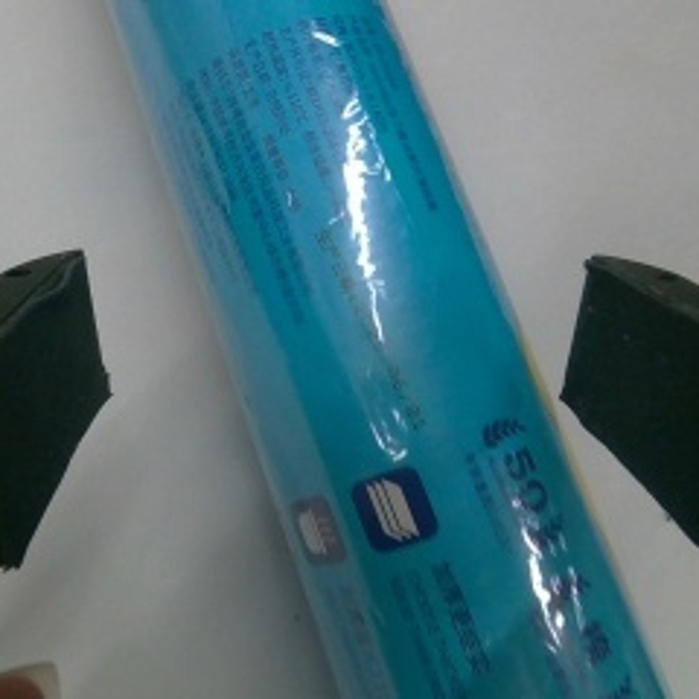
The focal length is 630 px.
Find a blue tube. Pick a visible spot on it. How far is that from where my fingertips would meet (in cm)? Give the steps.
Where the fingertips would meet: at (328, 322), depth ≈ 10.8 cm
Blue tube: at (368, 333), depth ≈ 10.5 cm
Ahead = object depth - fingertip depth = 10.5 - 10.8 = -0.3 cm
Right of the fingertips ≈ 0.7 cm
Down from the fingertips ≈ 0.2 cm
Distance = √(ahead² + right² + down²) = √((-0.3)² + 0.7² + 0.2²) = 0.8 cm
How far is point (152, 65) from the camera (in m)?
0.125
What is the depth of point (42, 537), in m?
0.137
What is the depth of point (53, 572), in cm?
13.6
